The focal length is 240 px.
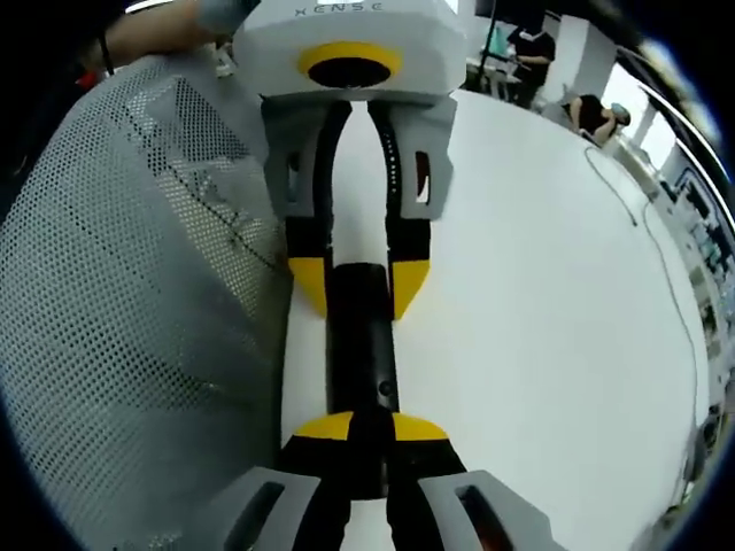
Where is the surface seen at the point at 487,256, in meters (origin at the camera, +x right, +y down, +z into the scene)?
(0.103, -0.034, 0.190)

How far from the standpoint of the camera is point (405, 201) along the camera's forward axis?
0.360ft

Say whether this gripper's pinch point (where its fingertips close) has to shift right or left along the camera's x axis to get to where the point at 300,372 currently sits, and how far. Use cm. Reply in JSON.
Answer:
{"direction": "left", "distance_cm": 5.5}

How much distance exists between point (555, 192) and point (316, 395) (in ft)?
1.265

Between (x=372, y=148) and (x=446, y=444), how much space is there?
0.995ft

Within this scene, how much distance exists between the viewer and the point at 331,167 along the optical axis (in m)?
0.111

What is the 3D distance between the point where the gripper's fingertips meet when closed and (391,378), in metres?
0.012

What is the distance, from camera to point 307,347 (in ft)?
0.506

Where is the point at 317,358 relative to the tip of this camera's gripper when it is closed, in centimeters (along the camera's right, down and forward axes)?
(-4.4, -1.4, 2.4)

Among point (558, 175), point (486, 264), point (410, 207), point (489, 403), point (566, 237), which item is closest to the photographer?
point (410, 207)

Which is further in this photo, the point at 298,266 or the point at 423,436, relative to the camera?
the point at 298,266

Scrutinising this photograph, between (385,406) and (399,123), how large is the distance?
0.146m

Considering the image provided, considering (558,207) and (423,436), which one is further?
(558,207)

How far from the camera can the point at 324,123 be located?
8.7 cm

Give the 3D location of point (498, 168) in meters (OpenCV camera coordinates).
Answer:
(0.176, -0.171, 0.260)

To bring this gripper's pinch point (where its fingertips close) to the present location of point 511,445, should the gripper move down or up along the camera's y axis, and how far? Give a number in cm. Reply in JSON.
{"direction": "down", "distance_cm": 4.9}

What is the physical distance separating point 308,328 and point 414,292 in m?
0.074

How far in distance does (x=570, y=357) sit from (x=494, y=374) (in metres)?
0.084

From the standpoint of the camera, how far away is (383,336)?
149 millimetres

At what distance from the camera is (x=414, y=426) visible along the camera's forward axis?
8.4 centimetres

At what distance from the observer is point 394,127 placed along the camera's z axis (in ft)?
0.292

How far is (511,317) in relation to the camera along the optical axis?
16.5 centimetres

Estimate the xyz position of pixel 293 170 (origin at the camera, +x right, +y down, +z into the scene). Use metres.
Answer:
(-0.036, -0.061, 0.103)

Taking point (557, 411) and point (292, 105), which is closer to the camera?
point (292, 105)

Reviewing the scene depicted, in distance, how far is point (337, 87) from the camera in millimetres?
64

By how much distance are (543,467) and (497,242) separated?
0.199 metres

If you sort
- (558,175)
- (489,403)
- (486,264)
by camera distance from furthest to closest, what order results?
(558,175)
(486,264)
(489,403)
